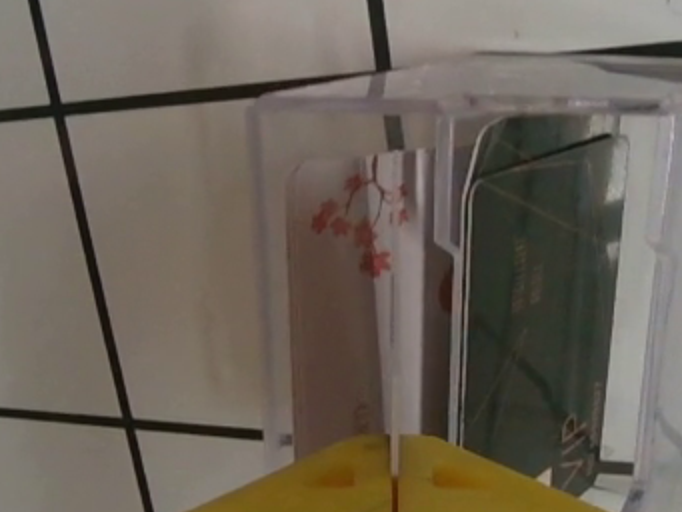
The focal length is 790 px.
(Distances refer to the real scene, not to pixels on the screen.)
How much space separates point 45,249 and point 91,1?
0.258 feet

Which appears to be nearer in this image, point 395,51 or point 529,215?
point 529,215

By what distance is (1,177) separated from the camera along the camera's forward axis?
243 millimetres

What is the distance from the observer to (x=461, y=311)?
134 mm

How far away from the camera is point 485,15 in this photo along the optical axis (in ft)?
0.561

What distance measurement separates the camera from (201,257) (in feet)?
0.734

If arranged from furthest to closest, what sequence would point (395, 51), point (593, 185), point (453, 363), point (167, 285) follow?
point (167, 285), point (395, 51), point (593, 185), point (453, 363)

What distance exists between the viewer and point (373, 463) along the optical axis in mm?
85

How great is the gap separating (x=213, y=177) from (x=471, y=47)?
0.259 ft

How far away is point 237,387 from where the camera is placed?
0.768 ft

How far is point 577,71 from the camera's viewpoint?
16.0 cm

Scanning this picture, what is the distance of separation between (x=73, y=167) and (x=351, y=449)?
0.556 feet

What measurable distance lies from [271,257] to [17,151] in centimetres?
8.8

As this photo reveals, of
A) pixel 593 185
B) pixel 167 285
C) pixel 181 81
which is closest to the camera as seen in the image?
pixel 593 185

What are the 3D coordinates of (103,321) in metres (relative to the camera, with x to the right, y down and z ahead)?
(-0.072, 0.019, 0.246)

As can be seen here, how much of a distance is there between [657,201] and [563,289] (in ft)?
0.099

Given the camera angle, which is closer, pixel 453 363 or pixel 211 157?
pixel 453 363

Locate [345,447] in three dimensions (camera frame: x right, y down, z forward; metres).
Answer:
(0.001, 0.021, 0.089)

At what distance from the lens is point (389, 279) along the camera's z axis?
132 millimetres

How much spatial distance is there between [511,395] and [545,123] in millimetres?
52

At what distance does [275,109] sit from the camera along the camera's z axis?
19.4 centimetres

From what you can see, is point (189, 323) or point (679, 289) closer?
point (679, 289)

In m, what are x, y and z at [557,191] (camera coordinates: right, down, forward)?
(0.041, -0.012, 0.147)
